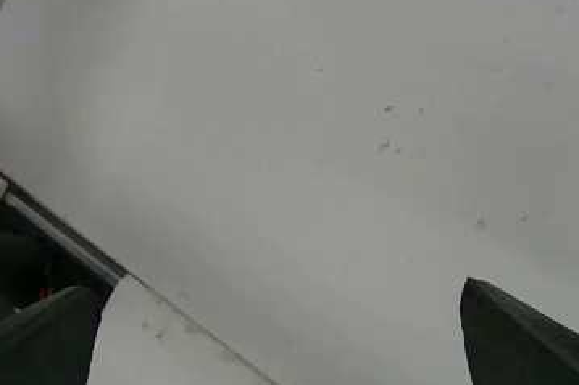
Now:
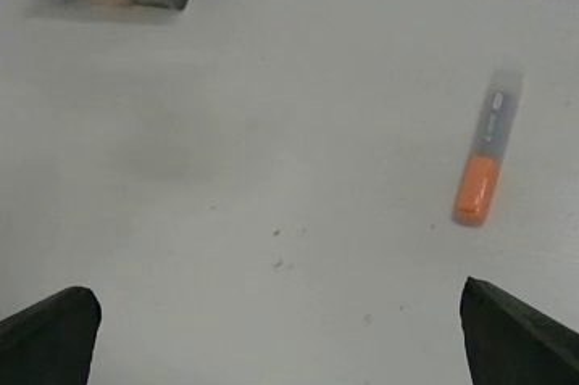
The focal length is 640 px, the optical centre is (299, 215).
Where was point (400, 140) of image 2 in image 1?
[560, 15]
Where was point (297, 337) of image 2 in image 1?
[394, 231]
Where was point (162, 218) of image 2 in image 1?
[260, 74]
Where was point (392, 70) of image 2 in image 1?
out of view
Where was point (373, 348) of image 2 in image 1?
[481, 260]
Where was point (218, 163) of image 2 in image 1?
[332, 18]
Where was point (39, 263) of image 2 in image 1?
[126, 107]
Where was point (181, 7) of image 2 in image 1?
out of view
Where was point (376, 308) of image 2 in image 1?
[493, 214]
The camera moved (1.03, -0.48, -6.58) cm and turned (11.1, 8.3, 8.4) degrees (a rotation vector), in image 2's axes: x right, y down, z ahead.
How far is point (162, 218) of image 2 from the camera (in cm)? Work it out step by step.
Same point in image 1: (260, 74)
Lens distortion: small
With the camera's turn undone = (260, 74) rotated by (-11.1, -8.3, -8.4) degrees = (156, 212)
Disparity in x = 156 − 162 = -6 px, too small to triangulate
Depth by eye ≈ 57.9 cm
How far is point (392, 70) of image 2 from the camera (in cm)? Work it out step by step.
Same point in image 1: out of view, so can't triangulate
Depth by eye ≈ 52.7 cm
